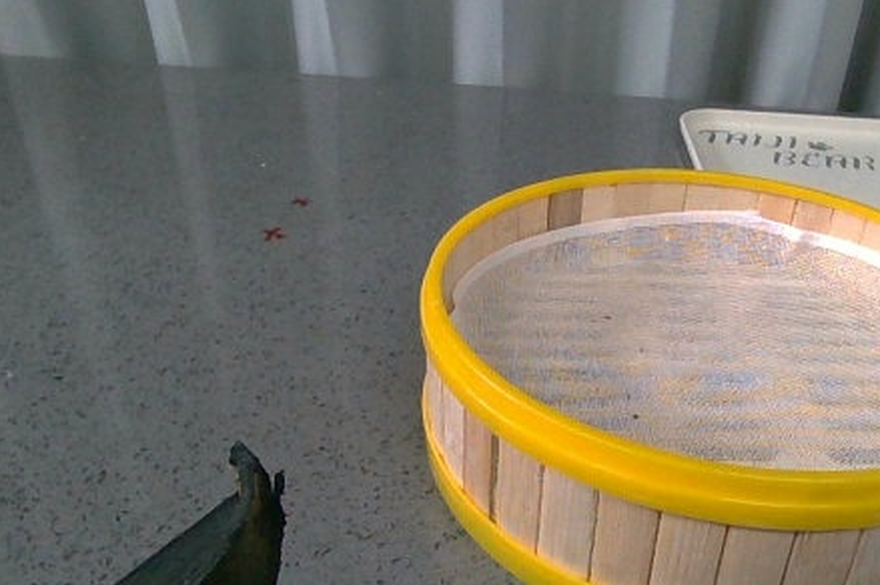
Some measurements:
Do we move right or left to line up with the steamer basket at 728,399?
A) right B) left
A) right
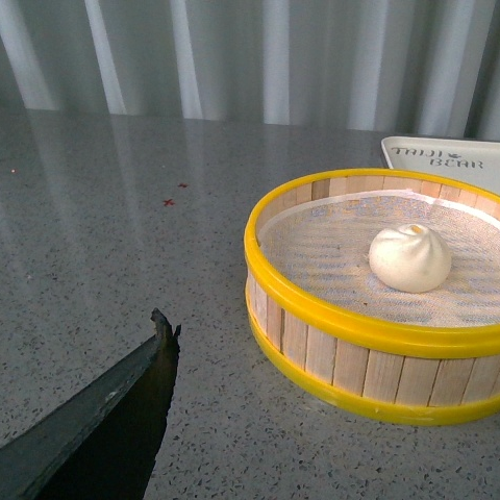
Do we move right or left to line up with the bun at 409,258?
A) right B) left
A) right
